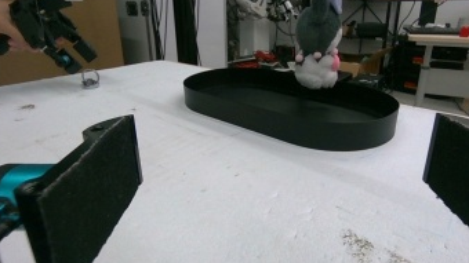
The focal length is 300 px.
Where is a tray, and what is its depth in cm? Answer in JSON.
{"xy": [305, 124], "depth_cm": 28.9}
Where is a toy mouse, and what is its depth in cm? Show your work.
Position in the image: (319, 35)
Edge pixels: (297, 34), (341, 34)
Span in the image = 341 - 297 = 44 px
True span ≈ 5.2 cm
Depth = focal length * true span / span in the image = 300 * 5.2 / 44 = 35.5 cm
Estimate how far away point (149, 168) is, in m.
0.261
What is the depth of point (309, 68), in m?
0.372
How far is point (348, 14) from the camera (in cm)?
308.0
